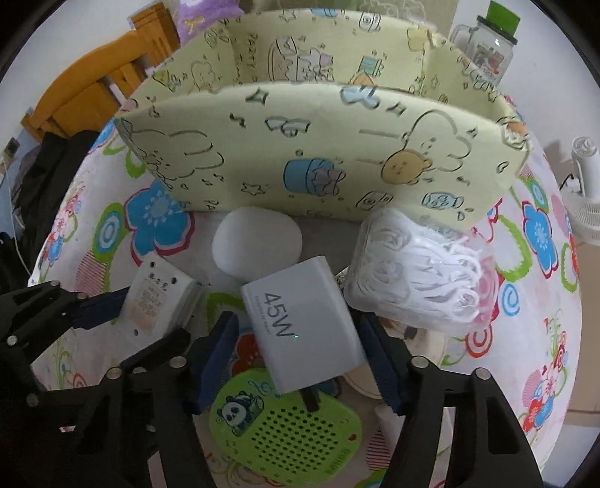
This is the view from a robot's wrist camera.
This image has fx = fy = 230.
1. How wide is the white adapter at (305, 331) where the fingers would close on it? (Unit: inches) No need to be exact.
2 inches
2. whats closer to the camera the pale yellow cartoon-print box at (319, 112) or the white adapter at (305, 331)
the pale yellow cartoon-print box
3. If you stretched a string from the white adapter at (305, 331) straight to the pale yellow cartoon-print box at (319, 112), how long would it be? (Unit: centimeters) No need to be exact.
9 centimeters
